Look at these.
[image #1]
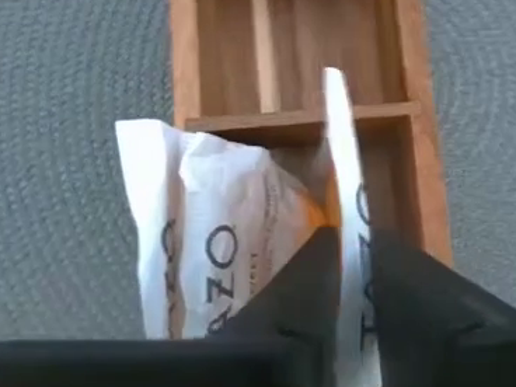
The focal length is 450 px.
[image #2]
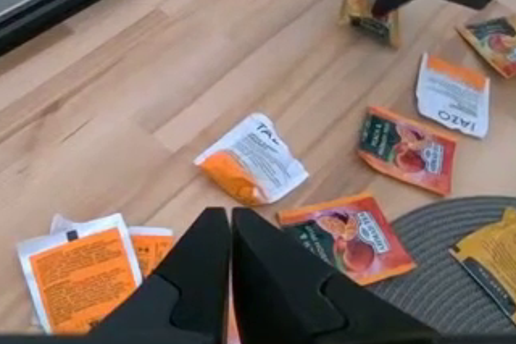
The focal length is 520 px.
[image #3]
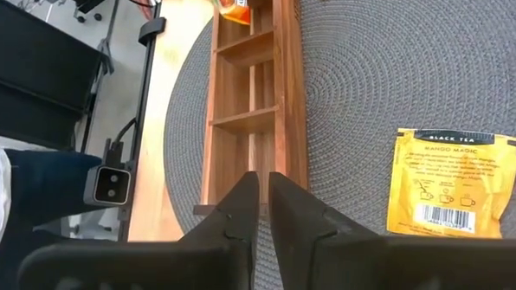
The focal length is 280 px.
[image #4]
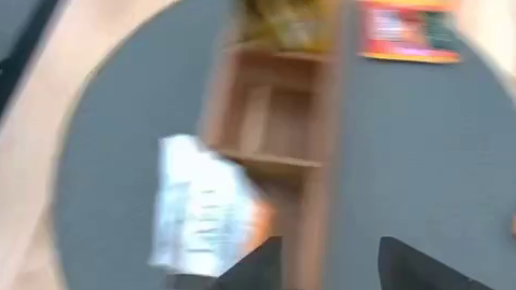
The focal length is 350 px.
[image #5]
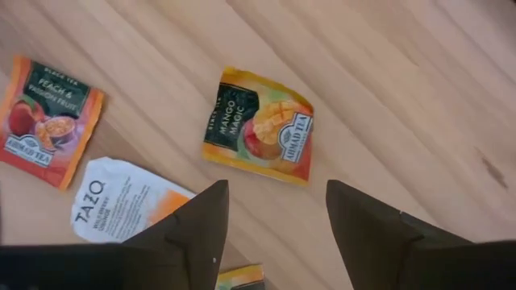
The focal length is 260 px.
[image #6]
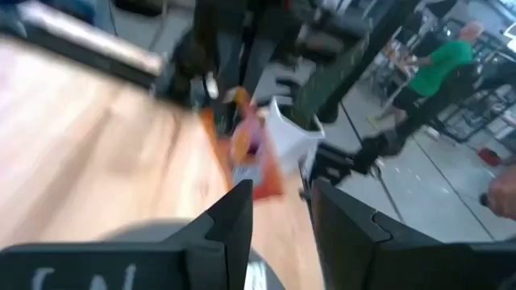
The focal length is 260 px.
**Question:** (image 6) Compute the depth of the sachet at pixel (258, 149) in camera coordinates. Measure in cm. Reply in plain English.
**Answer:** The sachet at pixel (258, 149) sits about 15.9 cm away.

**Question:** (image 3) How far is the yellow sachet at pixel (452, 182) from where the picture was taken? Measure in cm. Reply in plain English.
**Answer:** The depth is 18.2 cm.

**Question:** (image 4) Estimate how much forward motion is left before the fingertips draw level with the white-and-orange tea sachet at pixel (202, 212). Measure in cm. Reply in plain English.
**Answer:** Something like 8.2 cm.

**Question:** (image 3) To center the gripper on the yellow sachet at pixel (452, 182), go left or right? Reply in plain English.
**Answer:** Pretty sure it's right.

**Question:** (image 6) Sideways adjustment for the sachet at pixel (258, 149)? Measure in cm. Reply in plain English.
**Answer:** 1.2 cm to the left, roughly.

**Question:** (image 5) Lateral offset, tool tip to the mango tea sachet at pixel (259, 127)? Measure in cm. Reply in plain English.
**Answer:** 0.8 cm to the left or so.

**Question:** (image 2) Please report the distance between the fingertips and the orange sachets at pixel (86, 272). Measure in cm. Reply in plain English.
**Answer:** About 22.0 cm straight-line.

